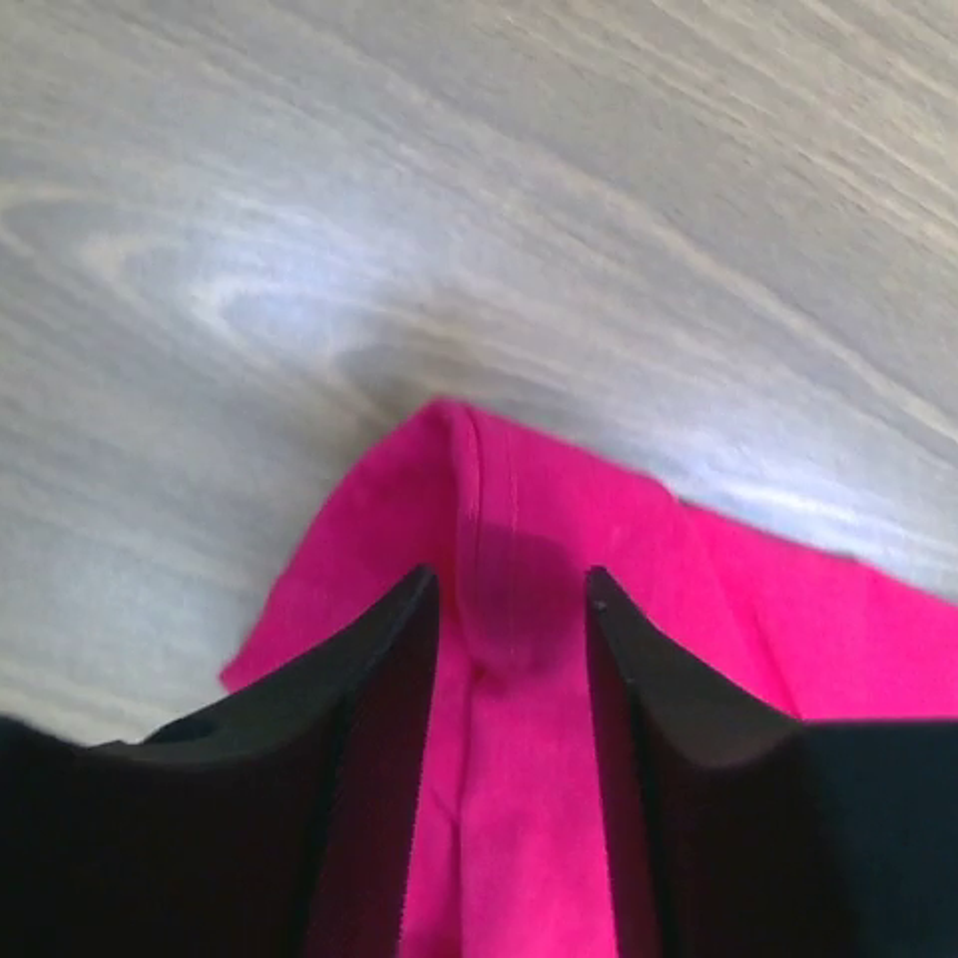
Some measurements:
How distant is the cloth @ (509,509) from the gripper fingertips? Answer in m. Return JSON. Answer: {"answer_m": 0.020}
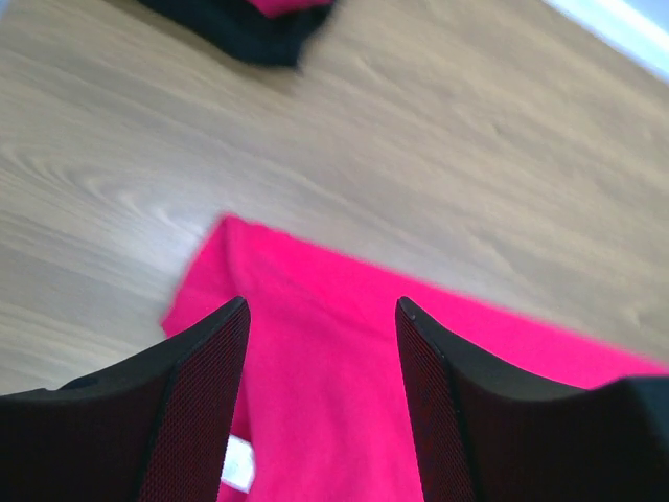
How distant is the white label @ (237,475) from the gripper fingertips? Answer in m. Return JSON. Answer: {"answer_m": 0.190}
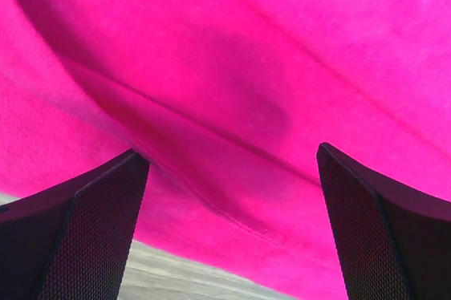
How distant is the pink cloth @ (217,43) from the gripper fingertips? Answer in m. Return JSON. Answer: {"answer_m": 0.051}
